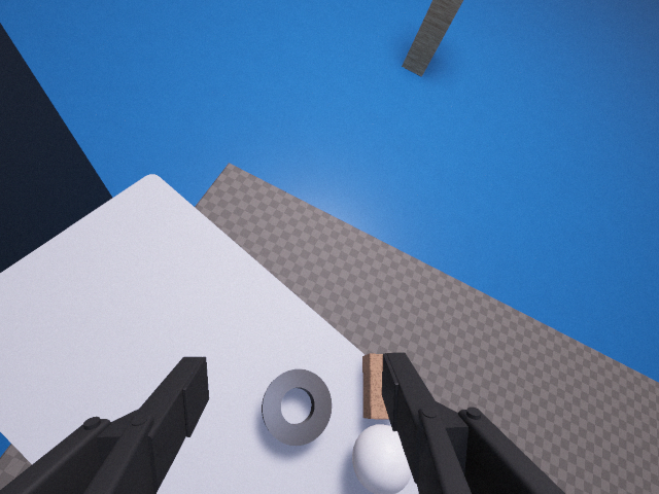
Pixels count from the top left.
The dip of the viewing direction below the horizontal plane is 63°.
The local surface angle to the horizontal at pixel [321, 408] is 0°.
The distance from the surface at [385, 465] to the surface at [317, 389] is 8.6 centimeters.
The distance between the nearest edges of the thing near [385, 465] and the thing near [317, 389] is 2.9 centimeters.
